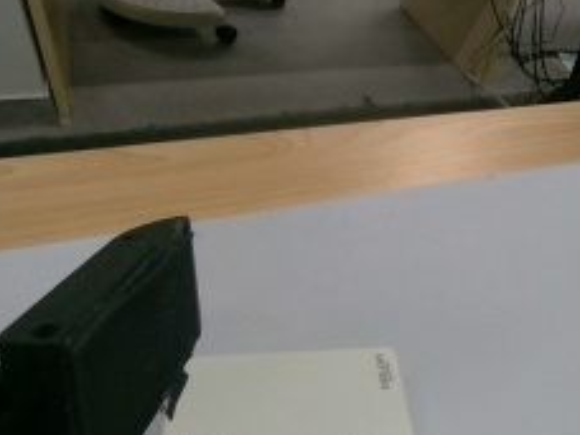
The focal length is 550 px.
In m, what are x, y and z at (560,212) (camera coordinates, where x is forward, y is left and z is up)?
(0.318, -0.166, 0.003)

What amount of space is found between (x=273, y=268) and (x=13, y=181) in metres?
0.169

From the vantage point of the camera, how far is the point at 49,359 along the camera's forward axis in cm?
6.4

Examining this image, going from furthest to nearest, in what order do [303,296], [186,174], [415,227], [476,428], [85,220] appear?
1. [186,174]
2. [85,220]
3. [415,227]
4. [303,296]
5. [476,428]

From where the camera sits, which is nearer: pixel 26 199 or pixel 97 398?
pixel 97 398

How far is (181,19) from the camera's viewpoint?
1623 mm

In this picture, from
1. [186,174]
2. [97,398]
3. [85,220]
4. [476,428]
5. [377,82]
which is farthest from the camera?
[377,82]

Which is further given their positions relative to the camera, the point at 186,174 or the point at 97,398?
the point at 186,174

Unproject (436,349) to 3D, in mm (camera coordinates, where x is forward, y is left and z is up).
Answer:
(246, -67, -61)

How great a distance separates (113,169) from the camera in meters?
0.354

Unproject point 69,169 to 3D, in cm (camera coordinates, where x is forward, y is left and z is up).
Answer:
(35.2, 13.0, 2.9)

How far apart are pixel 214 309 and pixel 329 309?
0.171ft

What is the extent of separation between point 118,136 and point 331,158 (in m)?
1.085

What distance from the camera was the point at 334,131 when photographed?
0.397m

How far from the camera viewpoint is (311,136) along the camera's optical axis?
391 millimetres

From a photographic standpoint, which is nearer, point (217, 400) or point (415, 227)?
point (217, 400)

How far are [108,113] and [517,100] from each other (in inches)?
46.24

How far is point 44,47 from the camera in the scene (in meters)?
1.248

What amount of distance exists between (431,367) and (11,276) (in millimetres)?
192

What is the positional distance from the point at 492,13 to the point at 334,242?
149.1 centimetres

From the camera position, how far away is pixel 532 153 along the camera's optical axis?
0.397 m

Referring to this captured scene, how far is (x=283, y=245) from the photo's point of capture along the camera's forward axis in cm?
28.9

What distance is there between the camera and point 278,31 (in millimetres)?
1811
